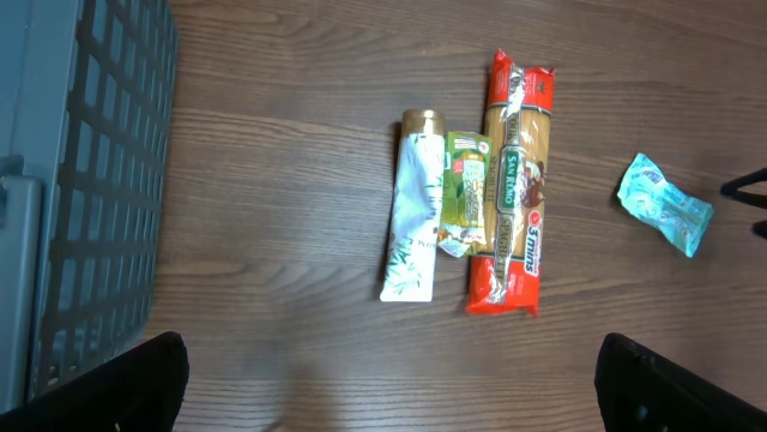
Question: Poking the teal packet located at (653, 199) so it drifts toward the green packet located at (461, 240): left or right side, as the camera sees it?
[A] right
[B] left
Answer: A

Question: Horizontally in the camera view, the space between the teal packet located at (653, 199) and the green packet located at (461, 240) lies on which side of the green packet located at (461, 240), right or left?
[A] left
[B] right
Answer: B

